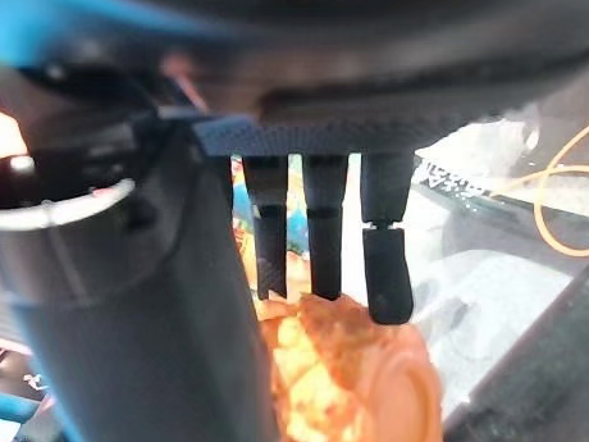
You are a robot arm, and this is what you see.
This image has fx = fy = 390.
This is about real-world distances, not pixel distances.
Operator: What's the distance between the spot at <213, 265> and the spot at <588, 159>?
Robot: 27.0 centimeters.
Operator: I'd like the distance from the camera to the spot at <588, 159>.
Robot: 24.1 centimeters.
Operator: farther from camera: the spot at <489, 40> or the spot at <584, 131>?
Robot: The spot at <584, 131>.
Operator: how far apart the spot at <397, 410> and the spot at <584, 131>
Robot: 22.7 centimeters.
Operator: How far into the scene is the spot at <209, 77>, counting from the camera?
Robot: 4.7 centimeters.
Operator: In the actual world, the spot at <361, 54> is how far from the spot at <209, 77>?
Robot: 1.8 centimeters.
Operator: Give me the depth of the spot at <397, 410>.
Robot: 12.8 centimeters.
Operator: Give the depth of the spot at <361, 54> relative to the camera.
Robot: 4.6 centimeters.
